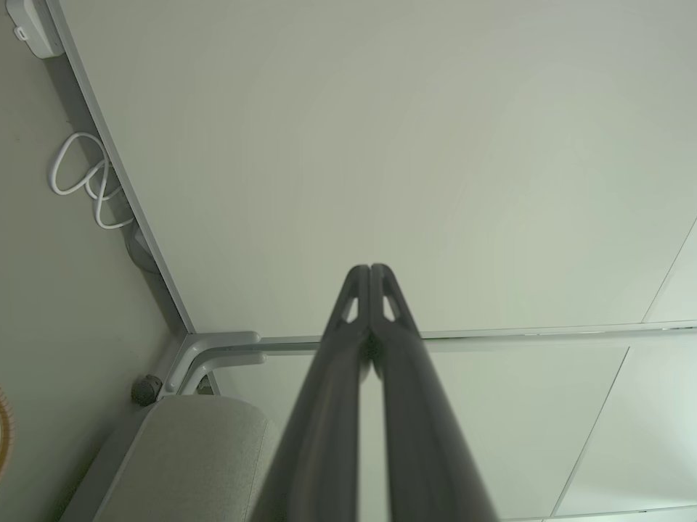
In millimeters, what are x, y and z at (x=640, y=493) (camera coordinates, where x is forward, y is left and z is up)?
(1326, -1196, -963)

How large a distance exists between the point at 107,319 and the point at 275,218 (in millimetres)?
403

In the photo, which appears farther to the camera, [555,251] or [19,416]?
[555,251]

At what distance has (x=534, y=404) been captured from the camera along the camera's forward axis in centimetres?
103.0

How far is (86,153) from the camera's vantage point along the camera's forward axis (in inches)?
28.23

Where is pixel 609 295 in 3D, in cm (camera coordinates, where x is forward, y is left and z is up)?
(81.4, -64.3, -8.6)

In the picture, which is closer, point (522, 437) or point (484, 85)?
point (484, 85)

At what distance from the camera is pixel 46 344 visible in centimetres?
62.3

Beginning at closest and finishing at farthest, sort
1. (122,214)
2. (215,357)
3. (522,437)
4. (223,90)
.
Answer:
(223,90) → (122,214) → (215,357) → (522,437)

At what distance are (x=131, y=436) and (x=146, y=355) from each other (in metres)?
0.26

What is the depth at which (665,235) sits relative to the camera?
0.71 metres

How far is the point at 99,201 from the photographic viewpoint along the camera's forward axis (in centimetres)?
74.2

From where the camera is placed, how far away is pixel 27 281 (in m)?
0.59

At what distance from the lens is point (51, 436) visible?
2.030ft

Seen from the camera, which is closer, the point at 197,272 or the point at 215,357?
the point at 197,272

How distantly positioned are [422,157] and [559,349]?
64.9cm

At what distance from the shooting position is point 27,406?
1.906ft

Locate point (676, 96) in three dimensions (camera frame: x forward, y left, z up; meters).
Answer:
(0.556, -0.586, 0.296)

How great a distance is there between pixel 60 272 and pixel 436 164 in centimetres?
70.9

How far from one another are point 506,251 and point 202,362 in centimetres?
83.7

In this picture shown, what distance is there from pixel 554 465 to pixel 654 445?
0.35 metres

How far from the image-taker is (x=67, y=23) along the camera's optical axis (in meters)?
0.57

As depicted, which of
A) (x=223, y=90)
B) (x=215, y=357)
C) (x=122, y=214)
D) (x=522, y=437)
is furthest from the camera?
(x=522, y=437)
